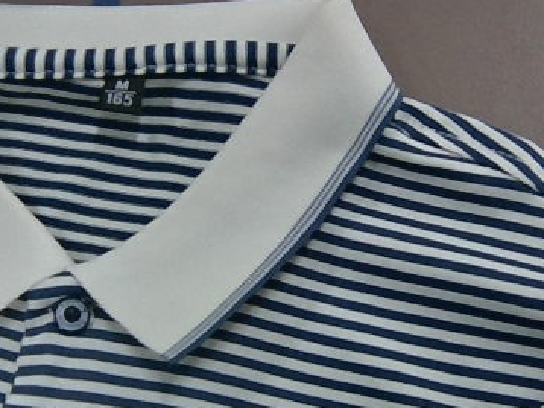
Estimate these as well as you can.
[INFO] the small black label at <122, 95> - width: 13 mm
